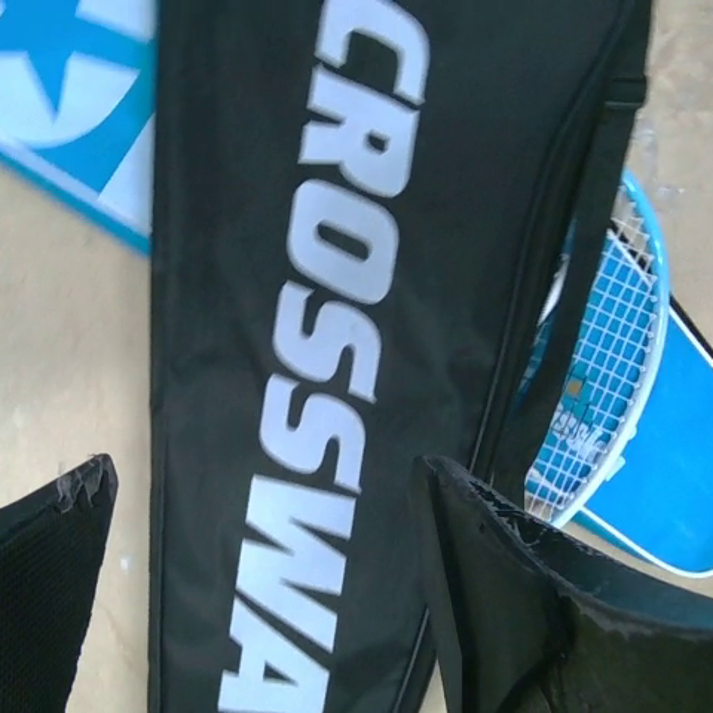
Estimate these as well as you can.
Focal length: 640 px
Give me the side offset to the black cover at pixel x=391, y=137, measured from the fingertips.
A: 4.3 cm to the left
B: 4.3 cm to the right
-> B: 4.3 cm to the right
how far left-right is the blue cover at pixel x=679, y=508 relative to the hand
A: 20.8 cm to the left
B: 20.8 cm to the right
-> B: 20.8 cm to the right
Along the approach direction, how far is the black cover at pixel x=391, y=137 past the fingertips?
A: 18.1 cm
B: 31.2 cm
C: 10.5 cm
D: 53.8 cm
-> A: 18.1 cm
Please tell me the depth of the blue cover at pixel x=679, y=508 as seen from the camera.
A: 65.4 cm
B: 34.5 cm
-> B: 34.5 cm
